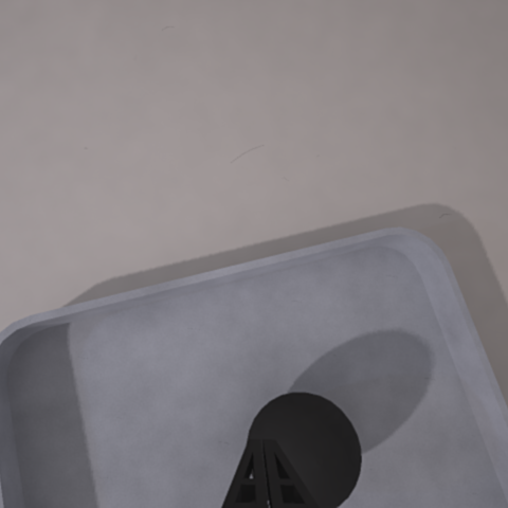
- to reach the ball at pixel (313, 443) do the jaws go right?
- yes
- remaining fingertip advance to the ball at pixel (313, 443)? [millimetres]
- 91mm
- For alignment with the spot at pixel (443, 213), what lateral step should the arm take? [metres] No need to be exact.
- right: 0.16m
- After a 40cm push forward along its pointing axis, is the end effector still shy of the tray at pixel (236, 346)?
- no
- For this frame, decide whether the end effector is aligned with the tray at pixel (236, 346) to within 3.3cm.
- yes
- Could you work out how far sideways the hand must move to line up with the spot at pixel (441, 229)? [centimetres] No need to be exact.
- right: 15cm
